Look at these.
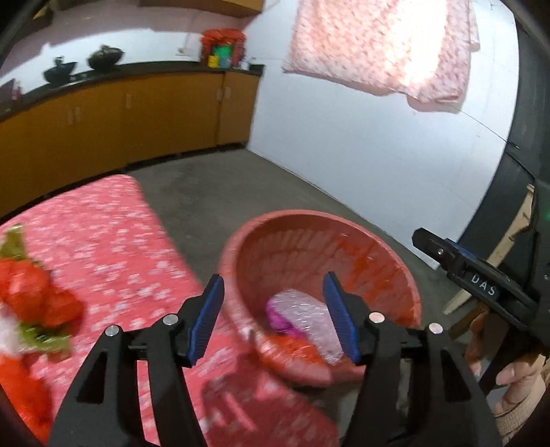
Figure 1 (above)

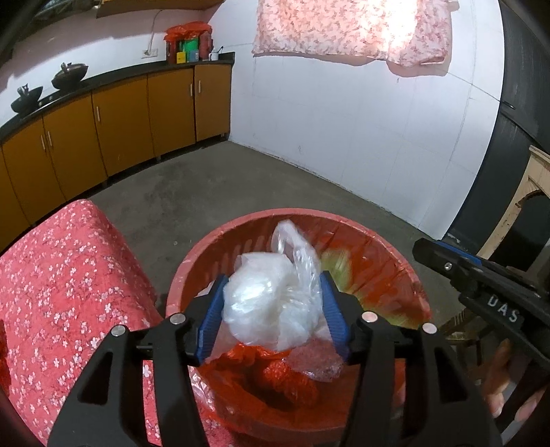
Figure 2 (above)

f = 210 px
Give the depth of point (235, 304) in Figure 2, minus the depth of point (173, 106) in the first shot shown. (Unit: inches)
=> -44.9 inches.
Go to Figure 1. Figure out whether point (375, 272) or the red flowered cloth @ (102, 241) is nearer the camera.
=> The red flowered cloth @ (102, 241).
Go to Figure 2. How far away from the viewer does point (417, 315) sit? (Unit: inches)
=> About 7.0 inches.
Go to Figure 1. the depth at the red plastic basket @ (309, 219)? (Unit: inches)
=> About 14.1 inches.
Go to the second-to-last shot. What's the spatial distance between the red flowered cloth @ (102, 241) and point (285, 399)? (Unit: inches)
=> About 10.7 inches.
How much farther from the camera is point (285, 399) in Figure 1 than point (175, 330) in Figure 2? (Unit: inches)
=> 2.4 inches.
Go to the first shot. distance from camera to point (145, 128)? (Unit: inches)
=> About 46.6 inches.
